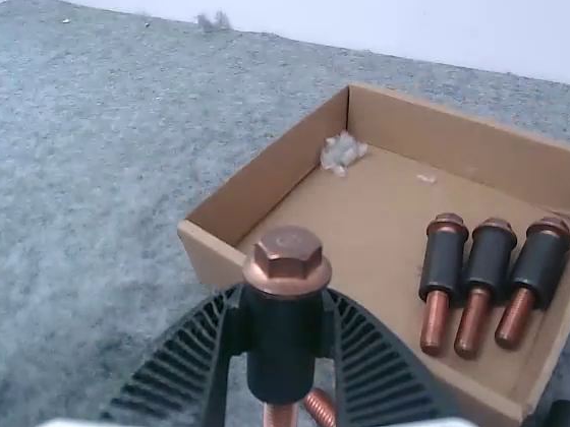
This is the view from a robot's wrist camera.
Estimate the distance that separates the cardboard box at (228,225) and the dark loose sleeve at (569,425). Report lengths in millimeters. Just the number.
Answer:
181
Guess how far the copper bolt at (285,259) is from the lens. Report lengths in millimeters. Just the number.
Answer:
109
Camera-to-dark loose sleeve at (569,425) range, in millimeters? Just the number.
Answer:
173
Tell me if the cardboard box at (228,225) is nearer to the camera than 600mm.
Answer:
Yep
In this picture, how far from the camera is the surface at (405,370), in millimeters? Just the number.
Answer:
91
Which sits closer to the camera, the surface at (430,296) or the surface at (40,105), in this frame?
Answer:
surface at (430,296)
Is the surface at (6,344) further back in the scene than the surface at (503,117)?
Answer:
Nope
